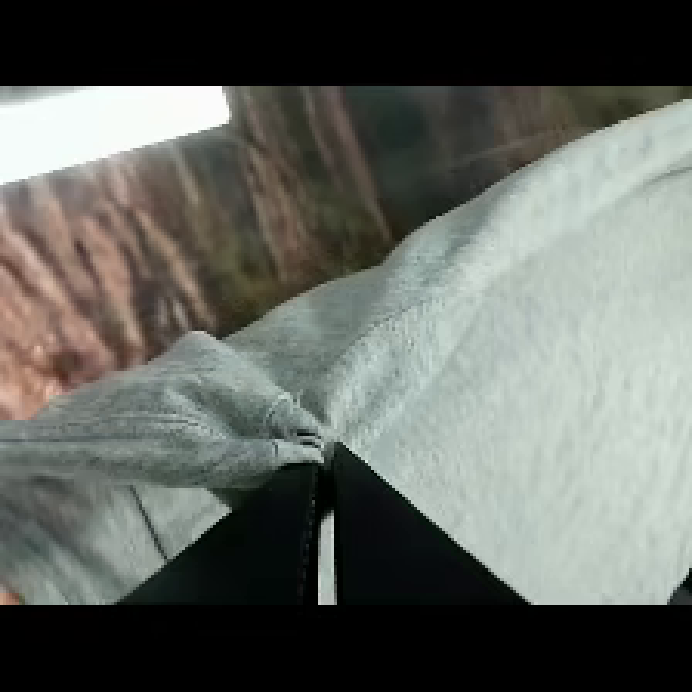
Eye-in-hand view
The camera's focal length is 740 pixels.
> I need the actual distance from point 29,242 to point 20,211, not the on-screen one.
0.01 meters
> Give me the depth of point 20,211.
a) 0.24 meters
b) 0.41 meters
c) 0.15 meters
a
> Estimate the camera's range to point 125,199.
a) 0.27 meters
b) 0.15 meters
a
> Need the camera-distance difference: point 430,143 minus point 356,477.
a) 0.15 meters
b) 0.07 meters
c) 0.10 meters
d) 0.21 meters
d
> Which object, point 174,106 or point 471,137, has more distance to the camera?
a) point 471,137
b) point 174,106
a
